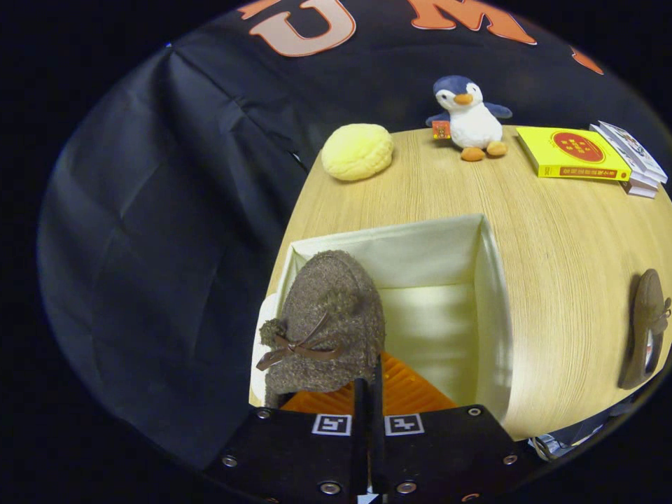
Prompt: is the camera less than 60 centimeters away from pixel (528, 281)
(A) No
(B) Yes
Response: B

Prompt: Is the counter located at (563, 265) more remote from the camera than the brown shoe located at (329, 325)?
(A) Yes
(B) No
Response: A

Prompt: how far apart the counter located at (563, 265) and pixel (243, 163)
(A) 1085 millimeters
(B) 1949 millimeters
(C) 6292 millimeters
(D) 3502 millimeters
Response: A

